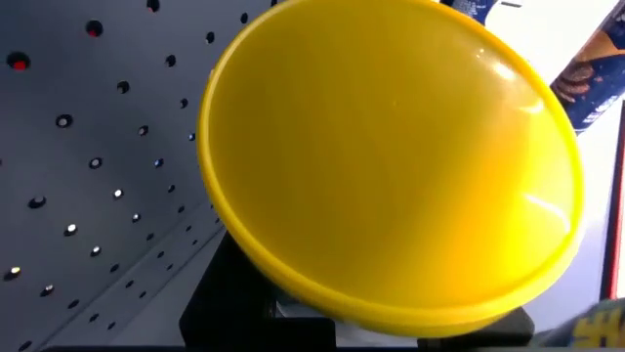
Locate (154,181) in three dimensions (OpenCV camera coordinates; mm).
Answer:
(-89, 0, 177)

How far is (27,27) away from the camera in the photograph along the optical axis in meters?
0.10

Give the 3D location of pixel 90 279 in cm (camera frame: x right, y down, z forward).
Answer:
(-12.5, 5.4, 17.5)

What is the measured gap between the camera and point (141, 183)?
0.17 m

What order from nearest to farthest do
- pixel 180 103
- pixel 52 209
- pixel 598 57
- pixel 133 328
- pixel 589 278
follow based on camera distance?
pixel 52 209
pixel 180 103
pixel 133 328
pixel 589 278
pixel 598 57

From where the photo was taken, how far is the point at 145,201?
179 millimetres

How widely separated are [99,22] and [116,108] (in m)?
0.04

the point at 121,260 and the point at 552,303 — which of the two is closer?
the point at 121,260

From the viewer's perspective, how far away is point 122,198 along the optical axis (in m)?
0.17

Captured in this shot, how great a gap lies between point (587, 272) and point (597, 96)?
0.19 metres

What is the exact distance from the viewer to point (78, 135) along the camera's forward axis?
133mm

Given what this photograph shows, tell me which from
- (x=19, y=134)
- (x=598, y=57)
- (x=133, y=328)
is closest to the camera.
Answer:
(x=19, y=134)

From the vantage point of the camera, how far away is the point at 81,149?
13.6 centimetres

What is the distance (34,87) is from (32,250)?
2.94 inches

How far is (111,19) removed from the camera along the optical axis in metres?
0.12

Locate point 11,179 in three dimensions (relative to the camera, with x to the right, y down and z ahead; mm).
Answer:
(-117, -1, 121)

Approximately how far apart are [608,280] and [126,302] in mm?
367

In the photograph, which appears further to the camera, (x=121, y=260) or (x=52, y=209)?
(x=121, y=260)

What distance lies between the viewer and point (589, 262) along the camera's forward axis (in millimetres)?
269

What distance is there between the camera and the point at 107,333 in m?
0.21

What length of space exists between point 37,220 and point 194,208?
90 millimetres

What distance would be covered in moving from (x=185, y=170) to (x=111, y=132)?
0.05 meters

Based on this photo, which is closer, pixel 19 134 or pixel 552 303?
pixel 19 134
